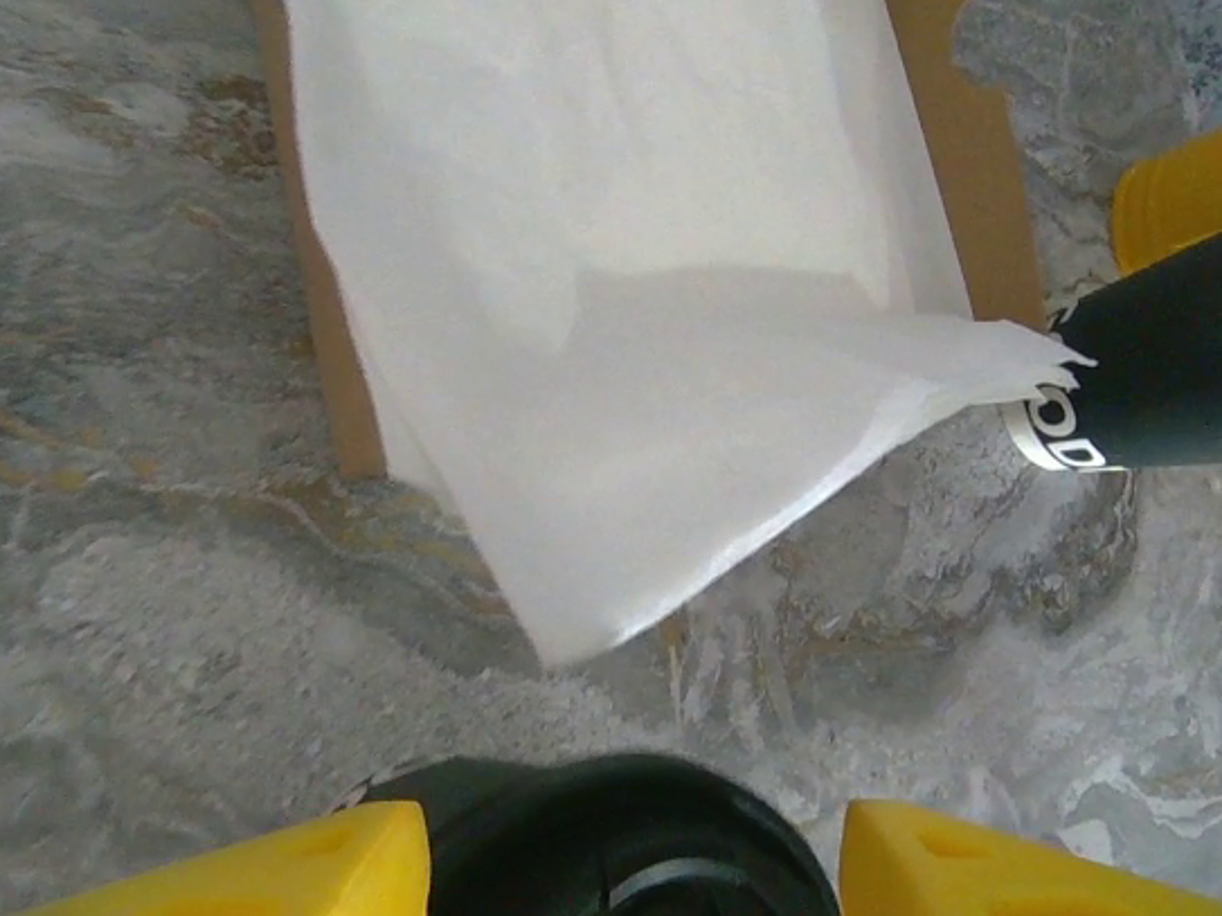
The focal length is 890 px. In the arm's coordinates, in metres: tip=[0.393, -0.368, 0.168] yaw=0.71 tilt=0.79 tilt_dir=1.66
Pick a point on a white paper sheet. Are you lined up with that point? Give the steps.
White paper sheet: at (611, 273)
Where the gripper would land if lowered straight down: (512, 812)
Error right in the image: about 0.057 m
Error up in the image: about 0.124 m
Image right, in the arm's axes = (cos(yaw), sin(yaw)) = (cos(0.71), sin(0.71)) = (0.758, 0.652)
Image up, in the arm's axes = (-sin(yaw), cos(yaw)) = (-0.652, 0.758)
Move = error right * image right + error up * image up = 0.057 * (0.758, 0.652) + 0.124 * (-0.652, 0.758) = (-0.038, 0.131) m
Goal = tip + move = (0.393, -0.368) + (-0.038, 0.131) = (0.355, -0.237) m
Distance to move = sqrt((-0.038)^2 + 0.131^2) = 0.136 m
Lined up (within 0.02 m)? 0.136 >= 0.02, so no
